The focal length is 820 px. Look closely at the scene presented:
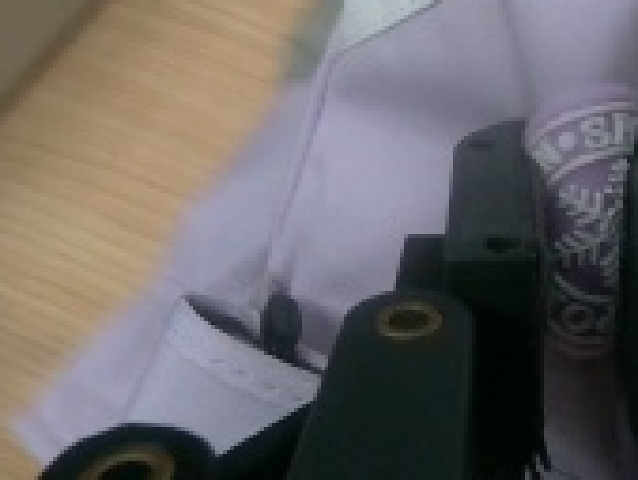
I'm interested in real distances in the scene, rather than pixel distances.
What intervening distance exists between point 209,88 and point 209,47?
24 millimetres

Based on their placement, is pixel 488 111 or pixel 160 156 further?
pixel 160 156

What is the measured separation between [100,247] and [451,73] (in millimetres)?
240

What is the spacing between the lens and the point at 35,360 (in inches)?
12.37

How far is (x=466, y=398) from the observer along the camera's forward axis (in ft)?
0.202

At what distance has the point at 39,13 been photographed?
371mm

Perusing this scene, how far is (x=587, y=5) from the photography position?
0.092 meters

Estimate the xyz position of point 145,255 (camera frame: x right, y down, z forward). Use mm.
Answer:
(-61, 5, 322)

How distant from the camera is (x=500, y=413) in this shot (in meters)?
0.078

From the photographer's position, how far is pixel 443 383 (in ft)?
0.207

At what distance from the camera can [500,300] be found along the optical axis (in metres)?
0.075

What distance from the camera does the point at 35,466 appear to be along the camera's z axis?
29.5cm

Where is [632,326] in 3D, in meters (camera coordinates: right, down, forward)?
(0.033, 0.010, 0.085)

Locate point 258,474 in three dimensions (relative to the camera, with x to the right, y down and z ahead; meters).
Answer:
(-0.004, 0.017, 0.066)

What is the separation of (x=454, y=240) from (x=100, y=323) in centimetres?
25.4

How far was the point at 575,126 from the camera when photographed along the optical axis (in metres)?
0.093

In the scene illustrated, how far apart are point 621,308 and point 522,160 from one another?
0.80 inches

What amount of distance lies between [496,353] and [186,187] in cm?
26.6

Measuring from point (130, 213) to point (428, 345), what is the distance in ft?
0.912
